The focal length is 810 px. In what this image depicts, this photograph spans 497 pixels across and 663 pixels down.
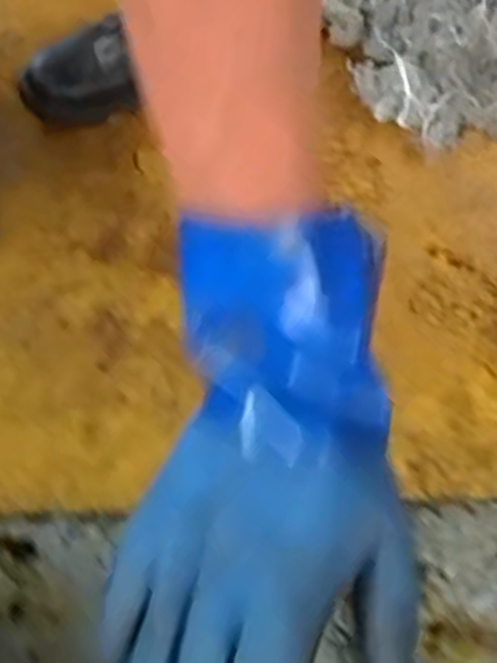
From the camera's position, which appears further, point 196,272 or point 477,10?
point 477,10

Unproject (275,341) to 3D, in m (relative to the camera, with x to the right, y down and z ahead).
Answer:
(0.011, 0.003, 0.346)

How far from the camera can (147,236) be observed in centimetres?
74.2

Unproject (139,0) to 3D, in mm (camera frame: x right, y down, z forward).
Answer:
(-37, -113, 261)

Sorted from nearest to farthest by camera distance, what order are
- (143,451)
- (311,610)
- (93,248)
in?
(311,610) → (143,451) → (93,248)

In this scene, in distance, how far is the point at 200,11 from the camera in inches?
10.43

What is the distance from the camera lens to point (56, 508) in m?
0.62

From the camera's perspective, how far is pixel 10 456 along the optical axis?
0.63 metres

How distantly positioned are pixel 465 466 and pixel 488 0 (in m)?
0.51

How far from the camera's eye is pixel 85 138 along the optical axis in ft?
2.57

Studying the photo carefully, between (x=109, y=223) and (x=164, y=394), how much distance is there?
17.0 centimetres

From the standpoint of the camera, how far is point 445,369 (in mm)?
730

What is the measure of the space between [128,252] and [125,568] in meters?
0.41

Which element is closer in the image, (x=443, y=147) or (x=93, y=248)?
(x=93, y=248)

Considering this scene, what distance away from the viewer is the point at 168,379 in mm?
677

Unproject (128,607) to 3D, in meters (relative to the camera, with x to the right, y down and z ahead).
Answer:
(-0.052, 0.114, 0.369)

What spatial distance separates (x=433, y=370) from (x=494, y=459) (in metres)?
0.08

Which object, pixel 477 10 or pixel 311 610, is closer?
pixel 311 610

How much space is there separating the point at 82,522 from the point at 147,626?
274mm

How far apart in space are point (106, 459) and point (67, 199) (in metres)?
0.25

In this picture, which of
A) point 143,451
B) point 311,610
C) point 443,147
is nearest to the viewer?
point 311,610

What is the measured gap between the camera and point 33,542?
610mm

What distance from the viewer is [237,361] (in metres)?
0.36
